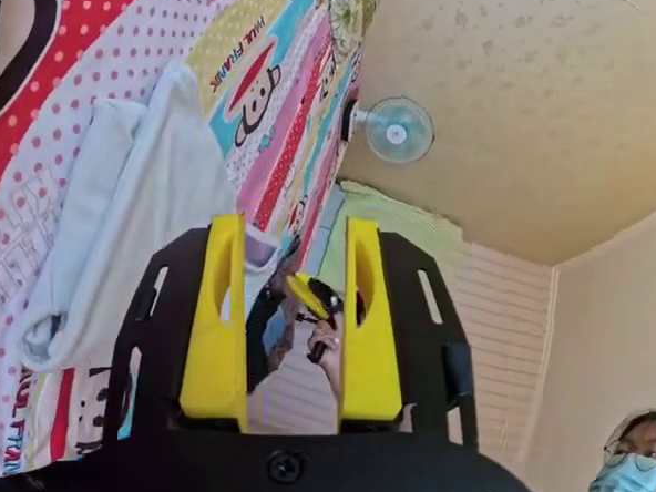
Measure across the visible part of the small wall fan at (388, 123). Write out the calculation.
Physical size ~ 31.7 cm
Endpoints: (374, 153), (403, 96)
Apparent size = sqrt((403 - 374)**2 + (153 - 96)**2) = 64 px
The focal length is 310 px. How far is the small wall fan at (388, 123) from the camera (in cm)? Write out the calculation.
Distance from the camera = focal length * physical size / apparent size = 310 * 31.7 / 64 = 153.5 cm
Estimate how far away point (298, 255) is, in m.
1.241
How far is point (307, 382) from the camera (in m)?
2.380
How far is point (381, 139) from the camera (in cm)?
149.2
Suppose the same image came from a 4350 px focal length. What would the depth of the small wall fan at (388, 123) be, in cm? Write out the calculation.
Distance from the camera = focal length * physical size / apparent size = 4350 * 31.7 / 64 = 2154.6 cm
